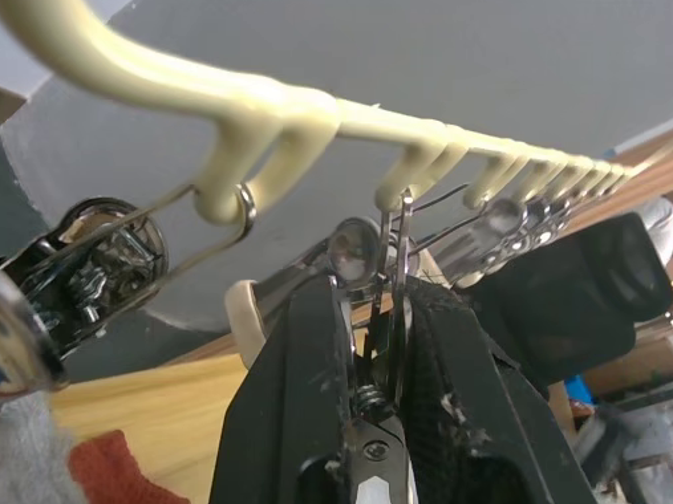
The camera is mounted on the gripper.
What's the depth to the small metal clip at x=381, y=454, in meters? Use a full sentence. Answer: The range from the camera to the small metal clip at x=381, y=454 is 0.098 meters.
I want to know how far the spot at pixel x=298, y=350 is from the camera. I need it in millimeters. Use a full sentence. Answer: The z-distance from the camera to the spot at pixel x=298, y=350 is 73 millimeters.
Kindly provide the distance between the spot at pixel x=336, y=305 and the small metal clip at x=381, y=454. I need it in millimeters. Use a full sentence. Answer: The straight-line distance between the spot at pixel x=336, y=305 and the small metal clip at x=381, y=454 is 35 millimeters.
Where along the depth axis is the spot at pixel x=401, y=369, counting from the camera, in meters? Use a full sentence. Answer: From the lens, the spot at pixel x=401, y=369 is about 0.085 meters away.
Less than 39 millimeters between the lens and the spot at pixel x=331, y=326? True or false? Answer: false
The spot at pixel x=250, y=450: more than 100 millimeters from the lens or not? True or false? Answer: false
